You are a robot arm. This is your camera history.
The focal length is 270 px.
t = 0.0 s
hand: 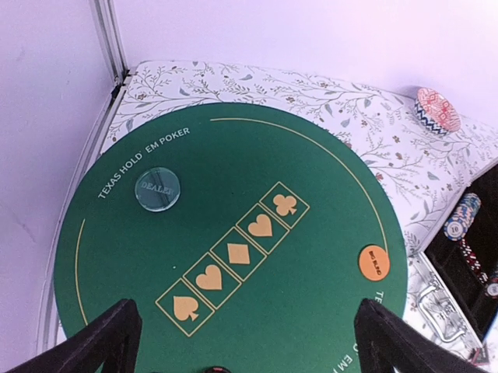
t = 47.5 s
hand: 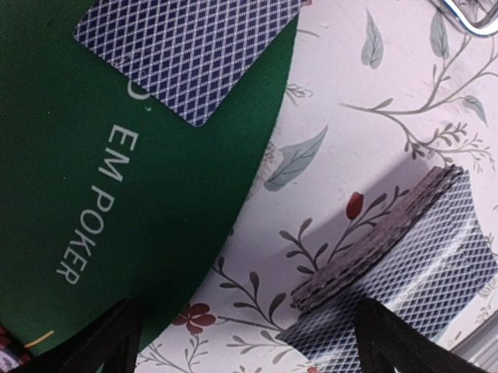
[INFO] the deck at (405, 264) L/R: Right
